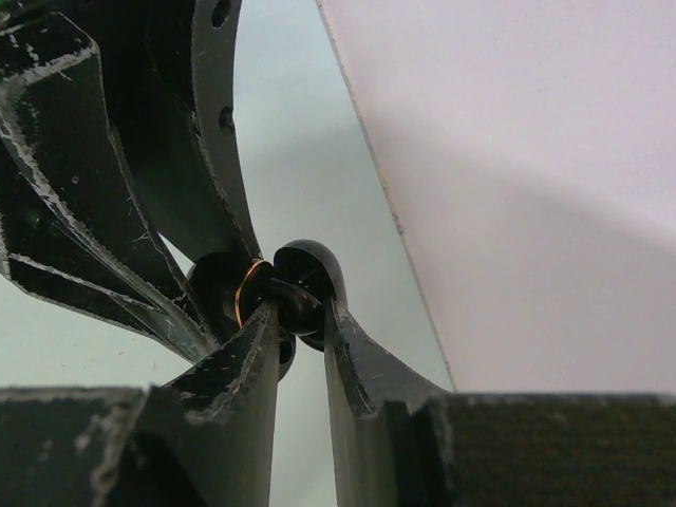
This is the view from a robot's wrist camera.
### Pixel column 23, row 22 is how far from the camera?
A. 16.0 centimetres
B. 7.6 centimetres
B.

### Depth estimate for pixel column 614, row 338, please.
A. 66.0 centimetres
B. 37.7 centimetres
A.

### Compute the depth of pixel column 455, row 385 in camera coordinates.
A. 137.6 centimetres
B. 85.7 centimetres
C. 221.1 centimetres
B.

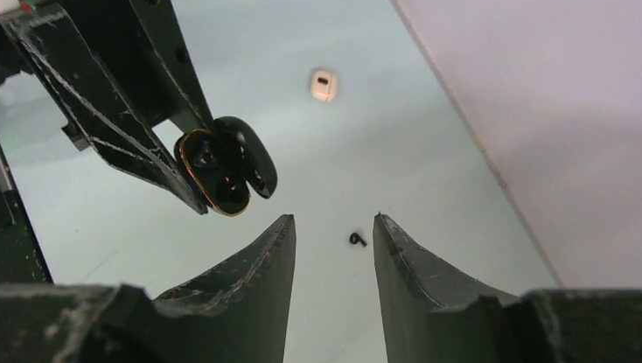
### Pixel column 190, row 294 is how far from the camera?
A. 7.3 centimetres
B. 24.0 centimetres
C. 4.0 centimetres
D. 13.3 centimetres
A.

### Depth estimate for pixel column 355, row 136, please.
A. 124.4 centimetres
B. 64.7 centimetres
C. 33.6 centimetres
B.

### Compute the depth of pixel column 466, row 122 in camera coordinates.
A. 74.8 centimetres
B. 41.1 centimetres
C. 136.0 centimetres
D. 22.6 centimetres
A.

